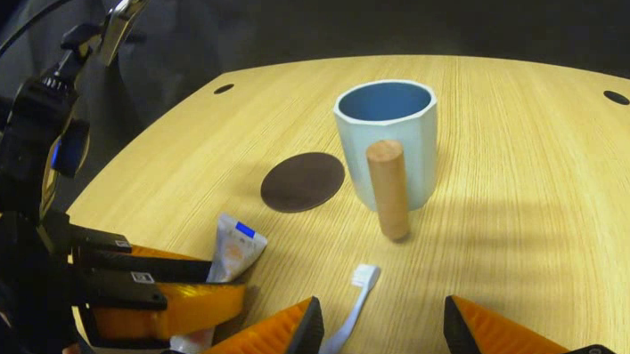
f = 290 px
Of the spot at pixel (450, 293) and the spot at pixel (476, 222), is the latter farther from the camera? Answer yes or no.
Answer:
yes
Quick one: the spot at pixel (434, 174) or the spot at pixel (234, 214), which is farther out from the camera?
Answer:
the spot at pixel (234, 214)
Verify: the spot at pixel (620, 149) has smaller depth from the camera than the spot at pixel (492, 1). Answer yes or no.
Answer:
yes
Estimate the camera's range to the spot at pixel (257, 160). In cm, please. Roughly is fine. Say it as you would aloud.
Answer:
thirty-four centimetres
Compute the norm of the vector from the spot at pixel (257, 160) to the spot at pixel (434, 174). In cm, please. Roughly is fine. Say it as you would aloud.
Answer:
twenty-one centimetres
